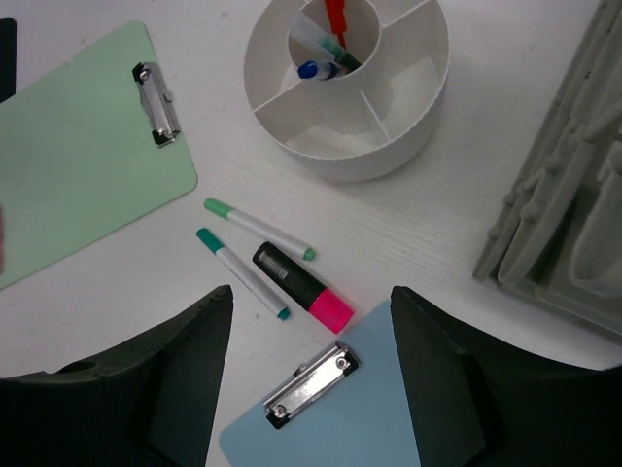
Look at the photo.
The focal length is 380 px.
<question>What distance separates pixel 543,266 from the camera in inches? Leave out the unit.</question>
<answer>7.7</answer>
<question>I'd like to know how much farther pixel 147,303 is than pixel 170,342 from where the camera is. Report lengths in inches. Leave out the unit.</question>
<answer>11.8</answer>
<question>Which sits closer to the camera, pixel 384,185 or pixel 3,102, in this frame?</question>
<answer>pixel 384,185</answer>
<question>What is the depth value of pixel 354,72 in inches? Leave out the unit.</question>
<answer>9.2</answer>
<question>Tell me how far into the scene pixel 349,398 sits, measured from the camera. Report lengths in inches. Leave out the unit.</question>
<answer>13.0</answer>
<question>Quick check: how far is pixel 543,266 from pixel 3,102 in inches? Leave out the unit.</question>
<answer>23.6</answer>
